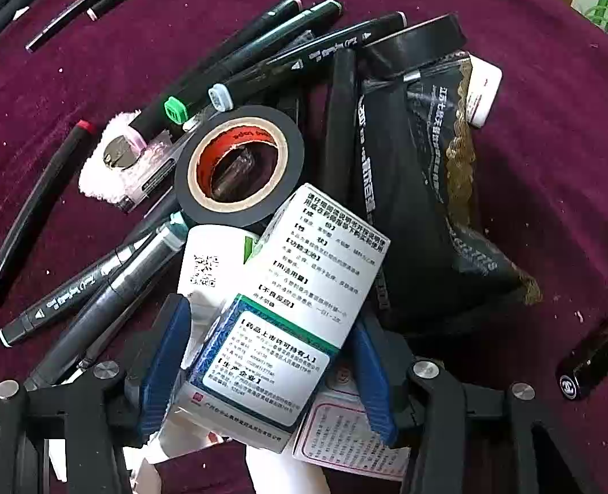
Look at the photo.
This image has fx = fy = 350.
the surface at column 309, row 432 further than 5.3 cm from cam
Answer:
Yep
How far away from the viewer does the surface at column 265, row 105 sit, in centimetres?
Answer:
It's about 16.1 cm away.
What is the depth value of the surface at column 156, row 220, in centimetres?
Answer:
Close to 15.3 cm.
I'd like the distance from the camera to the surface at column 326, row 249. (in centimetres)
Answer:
Its depth is about 10.1 cm.
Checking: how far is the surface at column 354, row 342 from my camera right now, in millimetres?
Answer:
103 mm, roughly.
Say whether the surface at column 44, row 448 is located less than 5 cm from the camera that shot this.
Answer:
Nope
